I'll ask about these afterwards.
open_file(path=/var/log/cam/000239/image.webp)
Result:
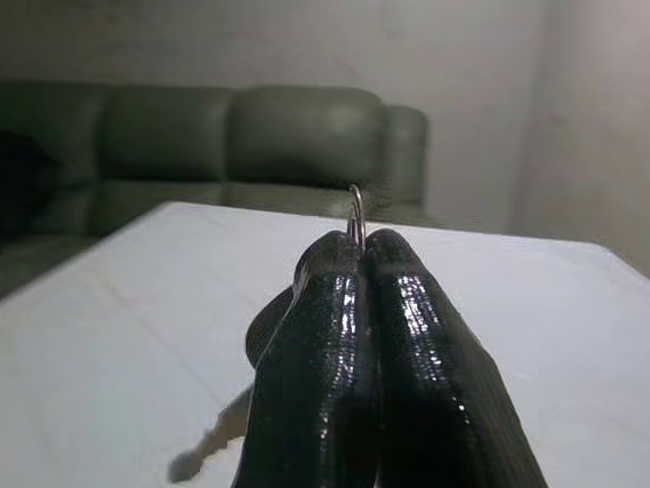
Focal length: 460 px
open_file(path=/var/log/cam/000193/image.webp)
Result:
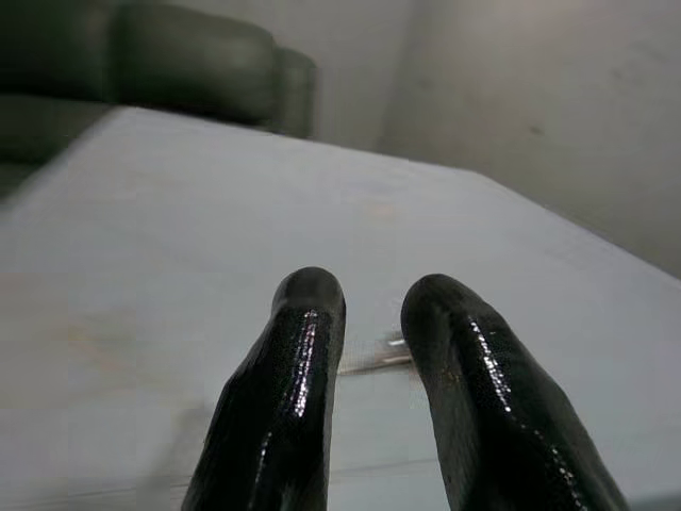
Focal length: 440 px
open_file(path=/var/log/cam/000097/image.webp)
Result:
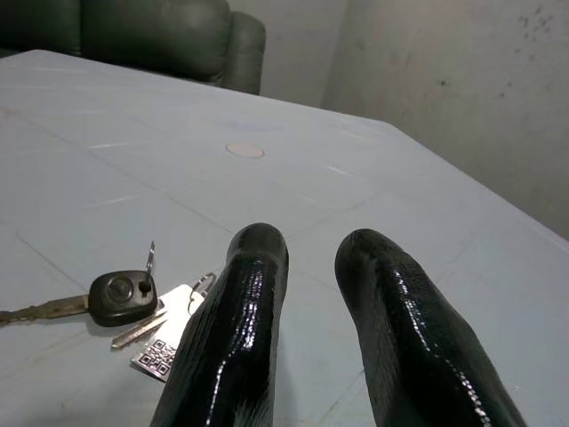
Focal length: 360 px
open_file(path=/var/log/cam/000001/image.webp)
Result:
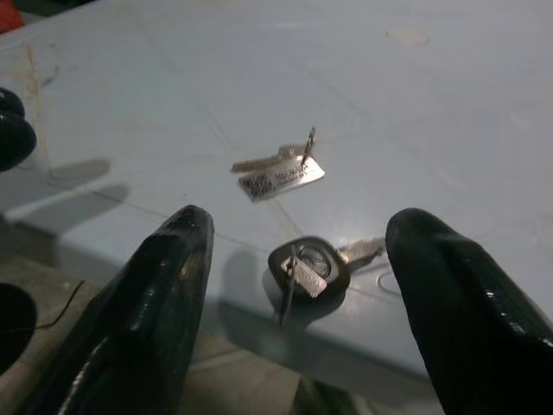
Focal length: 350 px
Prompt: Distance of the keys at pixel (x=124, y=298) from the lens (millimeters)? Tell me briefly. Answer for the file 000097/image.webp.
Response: Maybe 178 millimeters.

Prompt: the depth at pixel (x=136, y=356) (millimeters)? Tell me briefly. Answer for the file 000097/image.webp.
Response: The camera is 160 millimeters from pixel (x=136, y=356).

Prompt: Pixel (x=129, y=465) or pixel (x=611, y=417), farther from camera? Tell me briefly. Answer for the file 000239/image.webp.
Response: That would be pixel (x=611, y=417).

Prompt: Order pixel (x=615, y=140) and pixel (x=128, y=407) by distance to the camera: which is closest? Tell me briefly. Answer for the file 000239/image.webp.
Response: That's pixel (x=128, y=407).

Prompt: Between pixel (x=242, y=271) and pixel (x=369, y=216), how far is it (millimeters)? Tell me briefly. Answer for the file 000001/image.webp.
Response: Looks like 76 millimeters.

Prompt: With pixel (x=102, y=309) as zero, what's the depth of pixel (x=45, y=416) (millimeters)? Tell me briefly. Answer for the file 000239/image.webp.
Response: About -144 millimeters.

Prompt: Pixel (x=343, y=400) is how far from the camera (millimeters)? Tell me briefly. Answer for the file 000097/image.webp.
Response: Close to 165 millimeters.

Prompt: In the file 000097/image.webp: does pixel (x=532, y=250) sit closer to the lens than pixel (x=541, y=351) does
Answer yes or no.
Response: no

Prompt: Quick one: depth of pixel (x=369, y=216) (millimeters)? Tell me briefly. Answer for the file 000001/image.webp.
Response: 189 millimeters or so.

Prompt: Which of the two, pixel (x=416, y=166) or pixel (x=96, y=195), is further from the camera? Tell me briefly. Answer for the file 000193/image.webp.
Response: The farther one is pixel (x=416, y=166).

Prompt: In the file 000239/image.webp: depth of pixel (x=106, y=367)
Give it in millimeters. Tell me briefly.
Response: Somewhere near 381 millimeters.

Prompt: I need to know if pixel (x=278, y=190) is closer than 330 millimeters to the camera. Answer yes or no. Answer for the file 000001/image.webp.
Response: yes

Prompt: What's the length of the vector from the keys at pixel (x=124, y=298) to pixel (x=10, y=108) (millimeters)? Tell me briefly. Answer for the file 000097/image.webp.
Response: About 338 millimeters.

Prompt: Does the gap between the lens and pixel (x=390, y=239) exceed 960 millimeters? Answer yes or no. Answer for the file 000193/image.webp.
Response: no

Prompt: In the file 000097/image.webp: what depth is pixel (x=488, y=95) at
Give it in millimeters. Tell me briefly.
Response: Its depth is about 781 millimeters.

